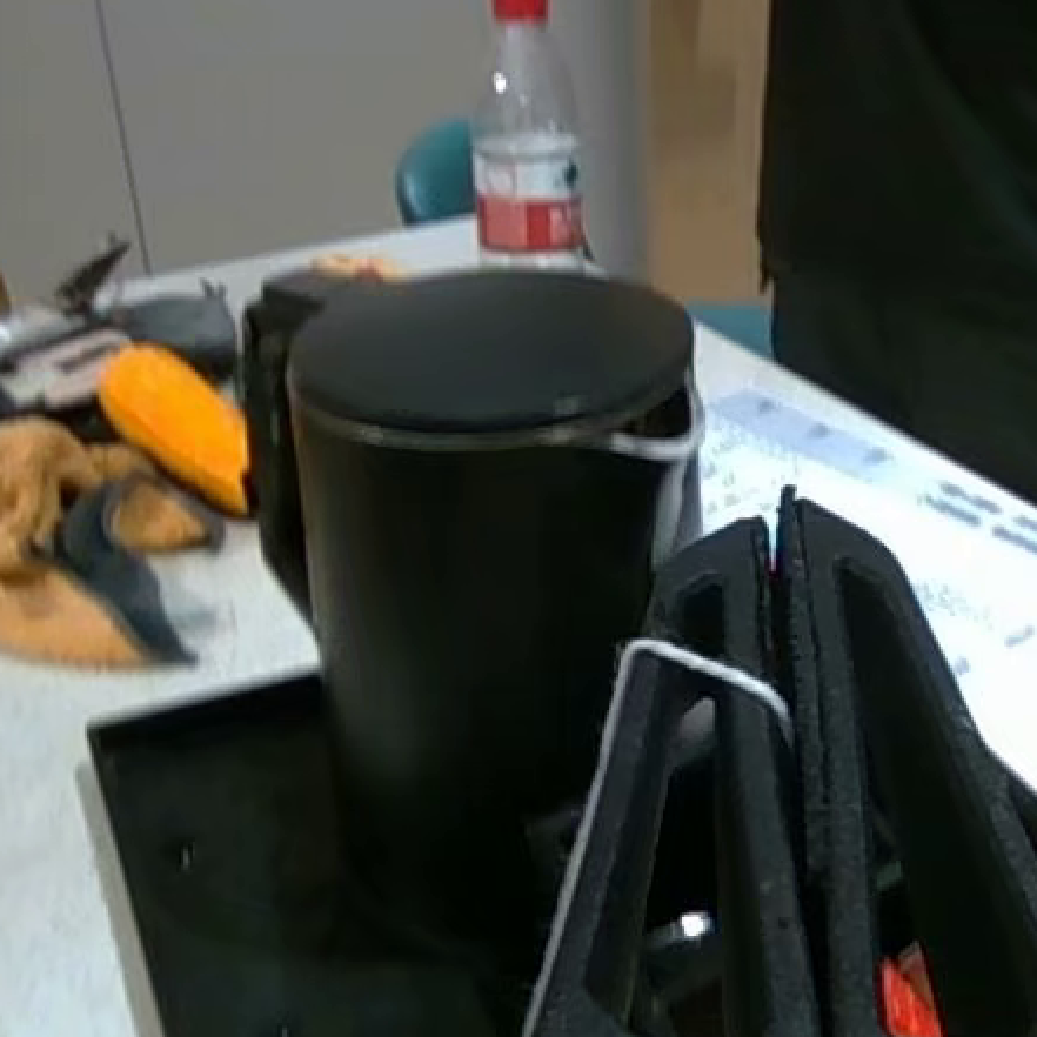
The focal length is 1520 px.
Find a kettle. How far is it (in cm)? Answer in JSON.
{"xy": [485, 549], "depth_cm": 41.7}
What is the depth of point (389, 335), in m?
0.449
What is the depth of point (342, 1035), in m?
0.462
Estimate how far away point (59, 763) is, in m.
0.604
